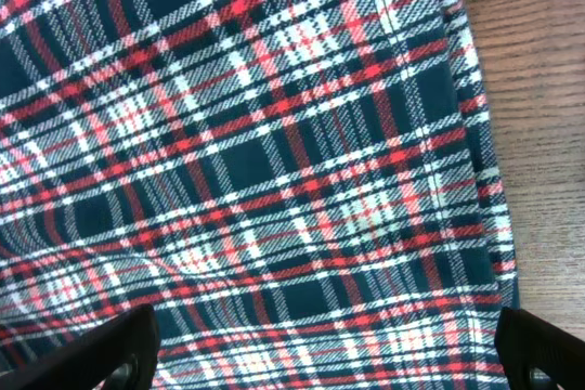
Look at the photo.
The distance separating the plaid at x=246, y=174 from the fingertips is 8.5 centimetres.
